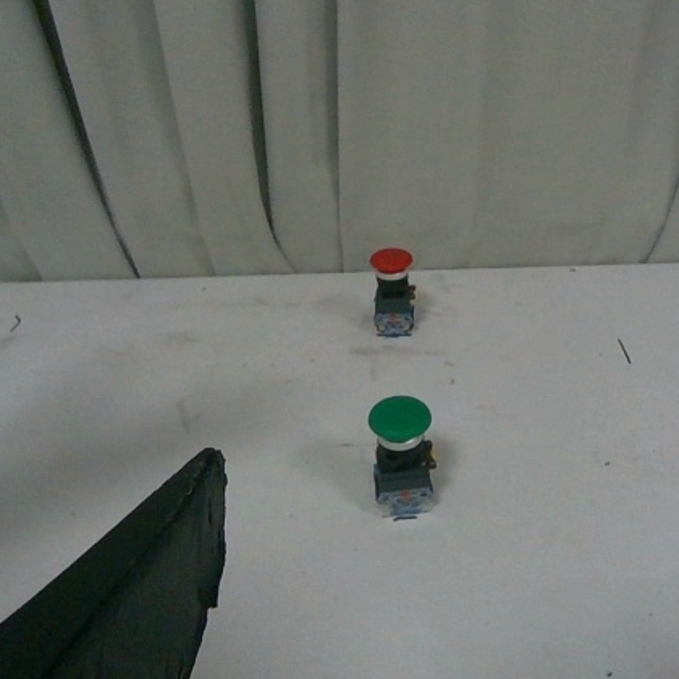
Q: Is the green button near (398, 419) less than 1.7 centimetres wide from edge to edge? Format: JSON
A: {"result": false}
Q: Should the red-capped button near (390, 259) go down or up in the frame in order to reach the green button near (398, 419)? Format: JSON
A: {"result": "down"}
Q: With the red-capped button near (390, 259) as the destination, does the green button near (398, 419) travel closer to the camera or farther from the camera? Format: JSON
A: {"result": "farther"}
